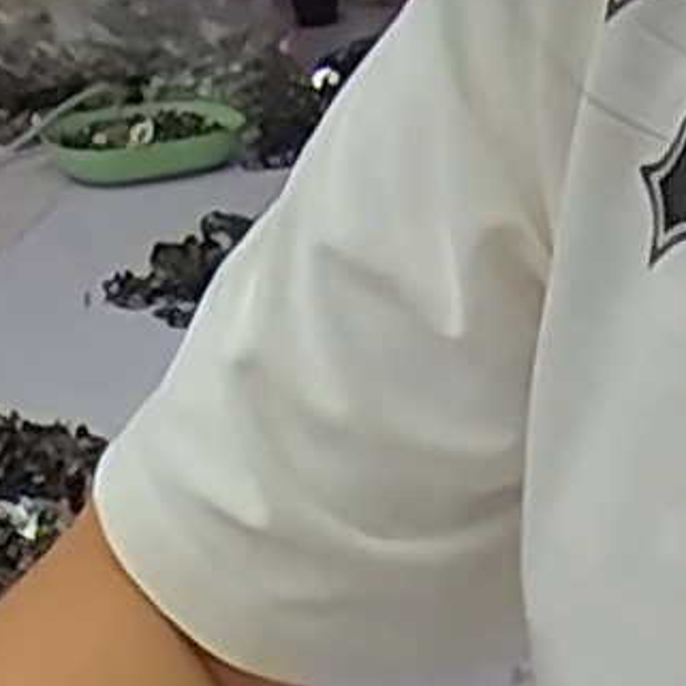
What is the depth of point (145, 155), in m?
1.052
